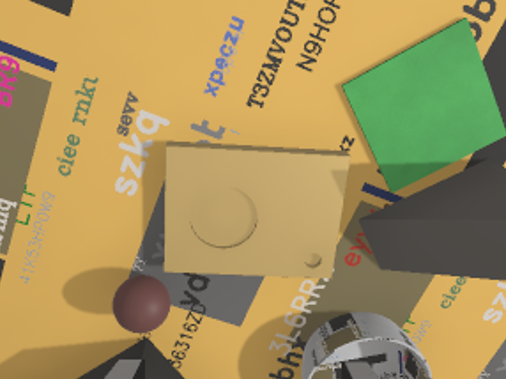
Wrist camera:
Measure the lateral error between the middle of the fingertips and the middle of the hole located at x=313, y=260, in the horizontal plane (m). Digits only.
0.096
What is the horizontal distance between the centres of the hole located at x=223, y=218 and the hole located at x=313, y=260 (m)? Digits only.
0.071
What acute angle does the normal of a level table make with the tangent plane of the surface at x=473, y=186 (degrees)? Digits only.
0
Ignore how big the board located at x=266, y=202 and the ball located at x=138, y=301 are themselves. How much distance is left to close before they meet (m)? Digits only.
0.007
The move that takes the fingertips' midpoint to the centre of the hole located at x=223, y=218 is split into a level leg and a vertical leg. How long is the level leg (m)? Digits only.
0.042
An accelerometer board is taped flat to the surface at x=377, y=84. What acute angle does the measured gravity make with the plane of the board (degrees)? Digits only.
90
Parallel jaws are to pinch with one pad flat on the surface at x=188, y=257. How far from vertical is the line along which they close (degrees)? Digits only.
0
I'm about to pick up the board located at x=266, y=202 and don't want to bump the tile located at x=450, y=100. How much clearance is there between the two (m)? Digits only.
0.015
